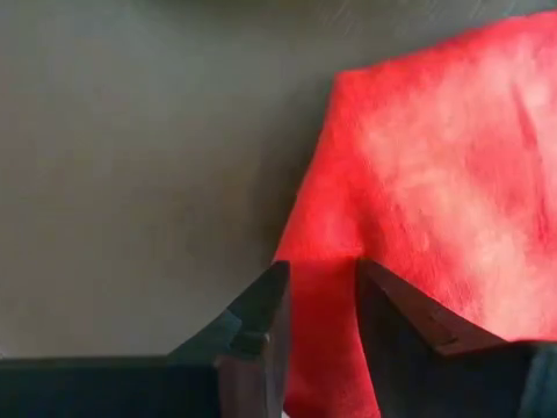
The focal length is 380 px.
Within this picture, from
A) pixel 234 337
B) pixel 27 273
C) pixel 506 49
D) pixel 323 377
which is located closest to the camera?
pixel 234 337

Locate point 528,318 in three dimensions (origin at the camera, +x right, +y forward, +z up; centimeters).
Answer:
(7.9, 11.5, -3.4)

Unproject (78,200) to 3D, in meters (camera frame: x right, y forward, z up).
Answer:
(-0.069, 0.130, 0.003)

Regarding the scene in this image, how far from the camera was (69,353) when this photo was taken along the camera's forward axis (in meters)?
0.145

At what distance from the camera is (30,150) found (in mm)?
127

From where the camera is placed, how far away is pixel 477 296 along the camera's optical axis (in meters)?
0.111

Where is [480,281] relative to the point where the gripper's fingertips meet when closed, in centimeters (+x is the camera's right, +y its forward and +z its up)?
(4.8, 0.2, -0.3)

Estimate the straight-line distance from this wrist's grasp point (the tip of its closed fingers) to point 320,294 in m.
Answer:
0.006

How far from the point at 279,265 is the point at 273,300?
0.022 metres

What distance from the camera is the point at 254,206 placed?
4.96 inches

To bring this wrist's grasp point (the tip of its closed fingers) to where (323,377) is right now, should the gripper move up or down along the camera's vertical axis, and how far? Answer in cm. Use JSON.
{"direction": "down", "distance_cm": 3.4}

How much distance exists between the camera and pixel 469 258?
0.359 ft

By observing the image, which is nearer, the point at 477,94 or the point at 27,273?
the point at 477,94

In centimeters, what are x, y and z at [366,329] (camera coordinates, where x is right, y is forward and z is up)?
(2.1, 8.9, -2.9)

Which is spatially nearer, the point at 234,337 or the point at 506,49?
the point at 234,337

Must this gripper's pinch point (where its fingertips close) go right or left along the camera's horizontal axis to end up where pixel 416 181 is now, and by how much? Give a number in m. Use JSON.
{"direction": "right", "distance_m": 0.026}

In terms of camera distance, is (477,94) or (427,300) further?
(477,94)

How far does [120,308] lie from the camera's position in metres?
0.139

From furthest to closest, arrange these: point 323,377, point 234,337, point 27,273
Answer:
point 27,273, point 323,377, point 234,337

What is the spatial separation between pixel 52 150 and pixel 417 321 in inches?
4.89

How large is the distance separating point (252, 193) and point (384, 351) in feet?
0.219

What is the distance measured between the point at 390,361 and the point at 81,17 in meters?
0.130

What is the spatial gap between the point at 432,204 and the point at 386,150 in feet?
0.069

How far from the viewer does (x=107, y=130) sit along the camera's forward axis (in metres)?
0.124

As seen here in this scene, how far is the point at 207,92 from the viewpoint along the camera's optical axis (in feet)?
0.390

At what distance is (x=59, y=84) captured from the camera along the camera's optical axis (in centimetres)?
12.2

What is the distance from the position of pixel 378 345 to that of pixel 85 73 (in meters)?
0.118
